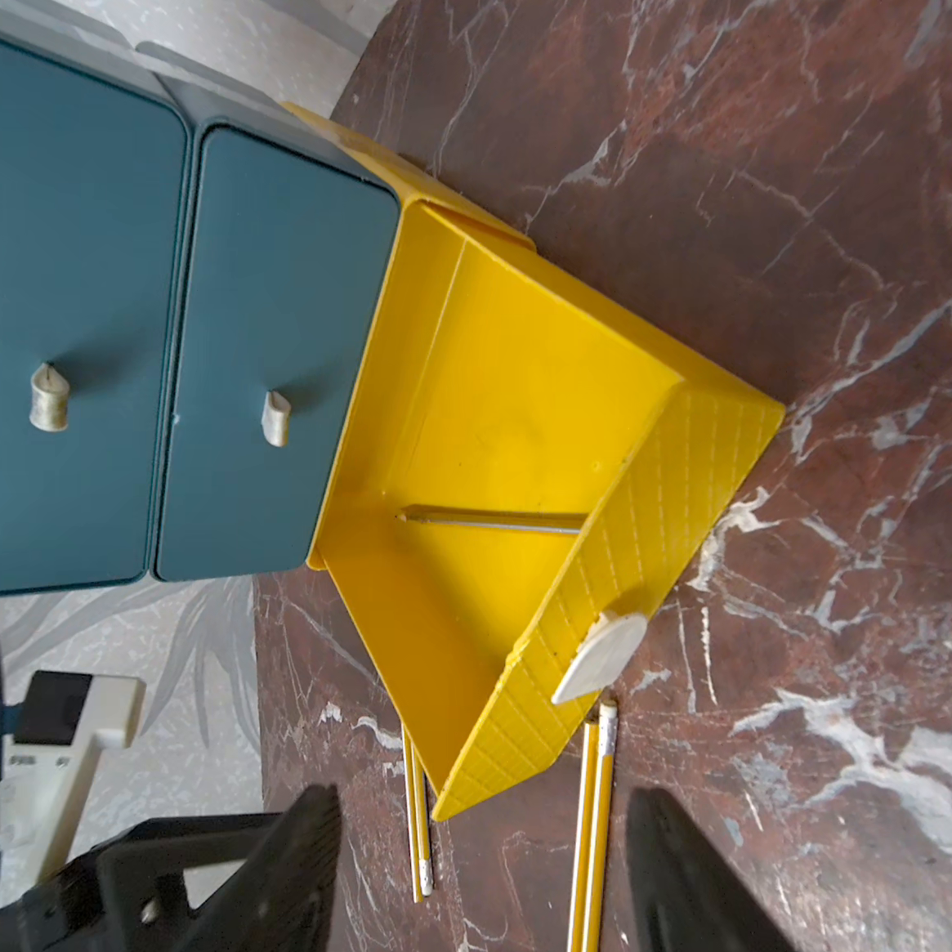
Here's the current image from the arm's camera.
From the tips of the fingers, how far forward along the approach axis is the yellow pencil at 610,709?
10.7 centimeters

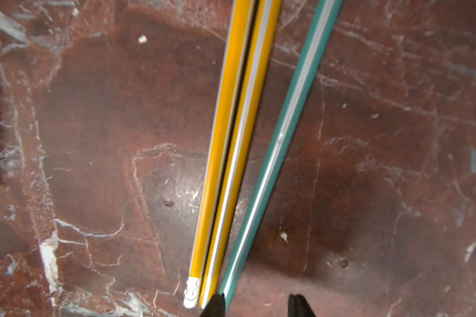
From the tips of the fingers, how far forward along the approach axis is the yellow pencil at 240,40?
3.0 centimeters

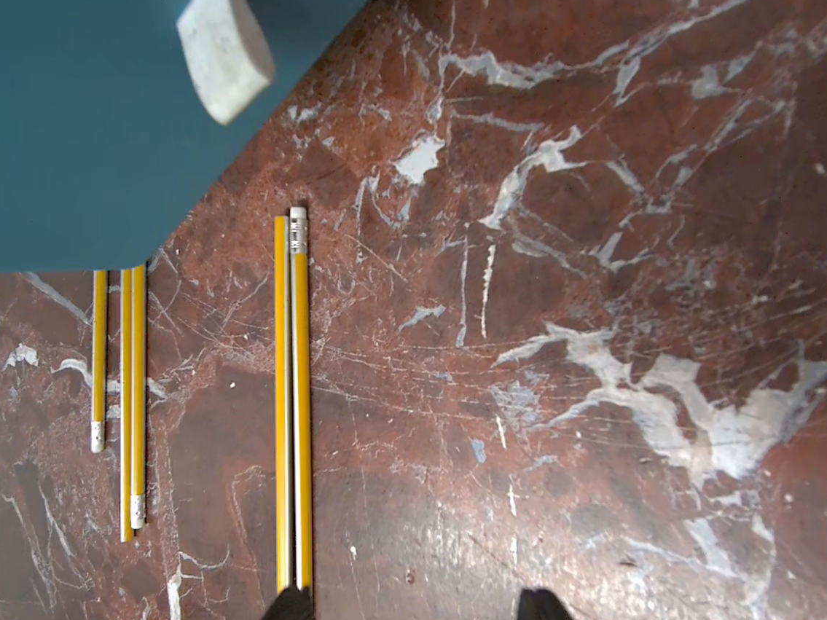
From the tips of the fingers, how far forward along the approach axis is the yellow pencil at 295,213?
15.3 centimeters

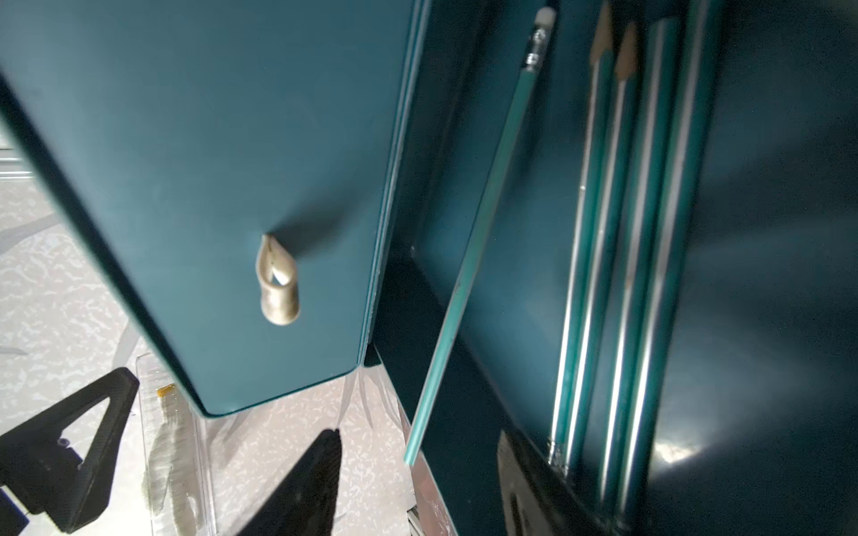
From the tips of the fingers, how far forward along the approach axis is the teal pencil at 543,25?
7.4 centimeters

